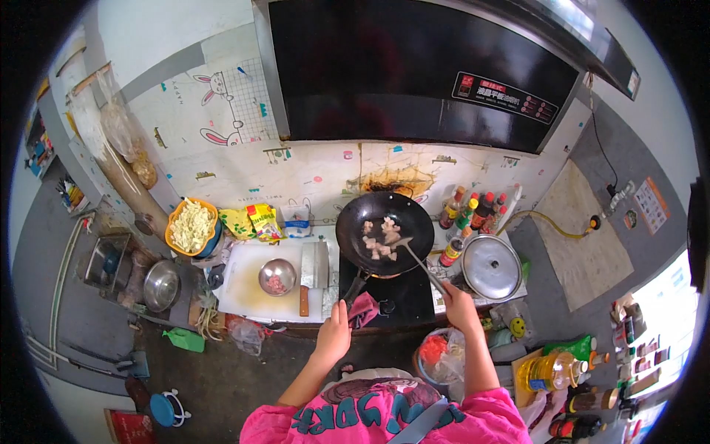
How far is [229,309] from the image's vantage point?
797 millimetres

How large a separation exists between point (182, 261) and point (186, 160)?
0.985 metres

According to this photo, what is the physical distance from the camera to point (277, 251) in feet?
2.984

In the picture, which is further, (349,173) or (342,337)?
(349,173)

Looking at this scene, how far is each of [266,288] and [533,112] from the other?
43.87 inches

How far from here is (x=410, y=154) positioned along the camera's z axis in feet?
2.359

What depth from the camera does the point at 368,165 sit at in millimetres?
755

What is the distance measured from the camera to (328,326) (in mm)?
487

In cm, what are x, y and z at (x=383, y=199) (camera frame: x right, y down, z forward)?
(9.3, -12.8, 82.0)

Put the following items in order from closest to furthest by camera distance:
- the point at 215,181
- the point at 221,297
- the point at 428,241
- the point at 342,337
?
the point at 342,337 < the point at 428,241 < the point at 215,181 < the point at 221,297

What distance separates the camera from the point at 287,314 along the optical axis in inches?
30.82

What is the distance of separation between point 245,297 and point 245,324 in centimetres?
57.1

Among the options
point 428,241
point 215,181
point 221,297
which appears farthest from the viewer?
point 221,297

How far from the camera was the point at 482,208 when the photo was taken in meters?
0.925

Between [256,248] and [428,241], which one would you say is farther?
[256,248]

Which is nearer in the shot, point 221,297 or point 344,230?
point 344,230

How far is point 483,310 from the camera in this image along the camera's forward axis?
45.12 inches

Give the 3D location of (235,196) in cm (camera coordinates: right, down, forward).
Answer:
(-49.1, -15.4, 81.2)

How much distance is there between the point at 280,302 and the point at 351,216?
419mm

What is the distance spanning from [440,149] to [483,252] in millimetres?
440

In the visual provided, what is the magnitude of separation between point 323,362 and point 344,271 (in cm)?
41.5

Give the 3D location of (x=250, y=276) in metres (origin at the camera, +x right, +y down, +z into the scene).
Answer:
(-0.441, 0.170, 0.851)

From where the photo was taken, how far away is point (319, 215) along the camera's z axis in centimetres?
96.3
